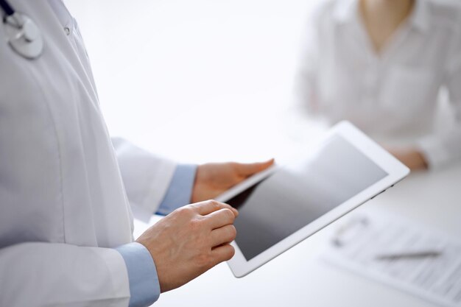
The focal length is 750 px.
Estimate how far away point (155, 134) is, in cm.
130.2
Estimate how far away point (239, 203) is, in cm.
98.4
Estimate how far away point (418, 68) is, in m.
1.352
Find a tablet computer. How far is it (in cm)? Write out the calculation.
Pixel: (308, 195)
Endpoints: (231, 244), (381, 148)
Span in pixels = sqrt((381 - 231)^2 + (244 - 148)^2) = 178 px
Physical span ≈ 22.5 cm
Distance = focal length * physical span / span in pixels = 750 * 22.5 / 178 = 94.8 cm
